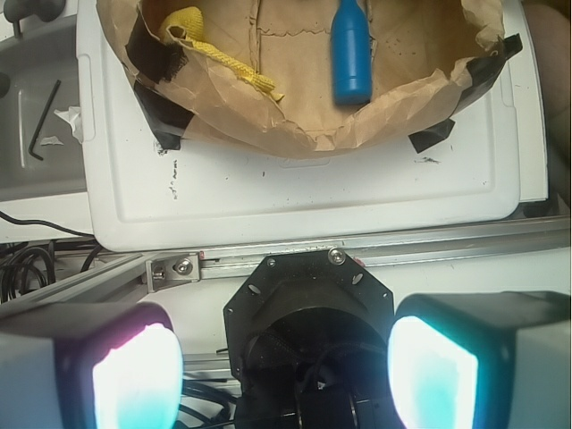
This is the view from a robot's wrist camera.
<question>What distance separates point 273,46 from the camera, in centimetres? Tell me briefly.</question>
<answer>Maybe 27.4 cm.</answer>
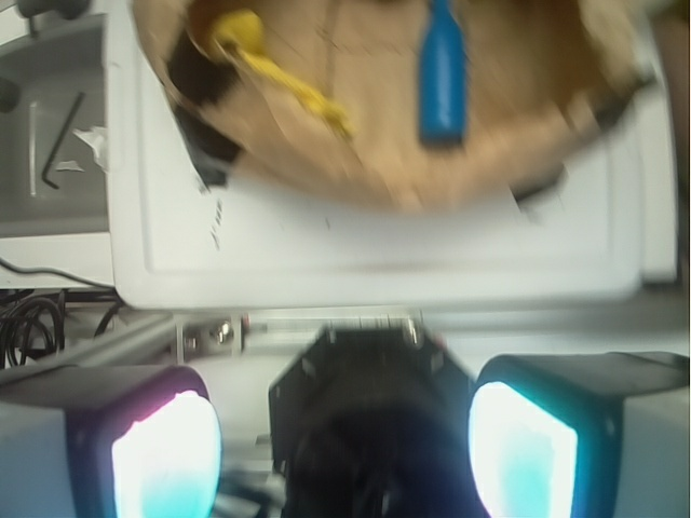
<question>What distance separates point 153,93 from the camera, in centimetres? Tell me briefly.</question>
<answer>Maybe 29.3 cm.</answer>
